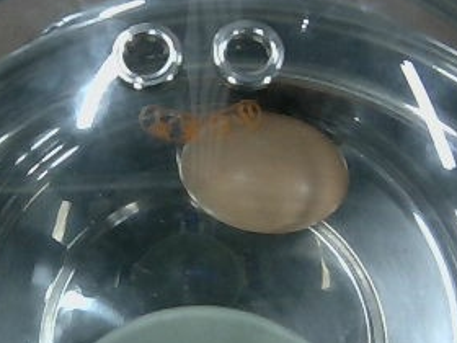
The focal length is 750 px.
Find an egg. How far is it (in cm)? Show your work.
Location: (271, 175)
Opposite edges: (193, 199), (340, 152)
Size in the image = √((340 − 193)² + (199 − 152)²) = 154 px
Physical size ≈ 5.2 cm
Depth = focal length × physical size ÷ size in the image = 750 × 5.2 ÷ 154 = 25.3 cm
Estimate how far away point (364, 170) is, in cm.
25.0
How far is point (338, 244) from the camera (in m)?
0.264
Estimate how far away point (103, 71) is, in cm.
23.2
